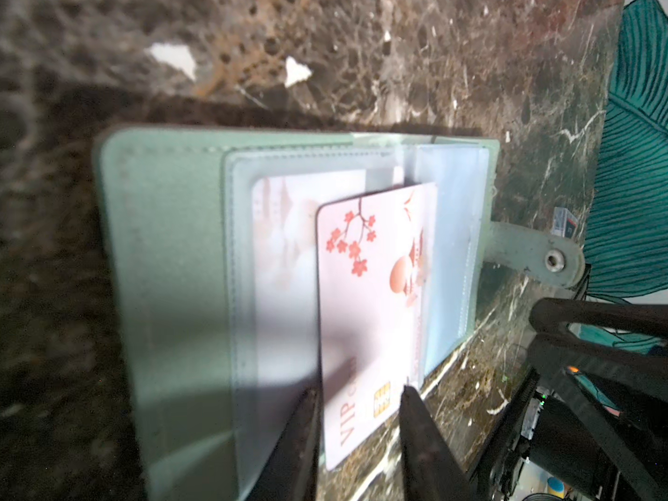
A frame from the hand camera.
move needed by the fingertips to reach the credit card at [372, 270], gripper frame
(Unit: cm) Round it.
Answer:
right by 1, up by 3 and forward by 2
left or right to line up w/ the card holder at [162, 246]?
Answer:
left
The card holder: does the gripper go up or down in its camera picture to point straight at it?
Answer:
up
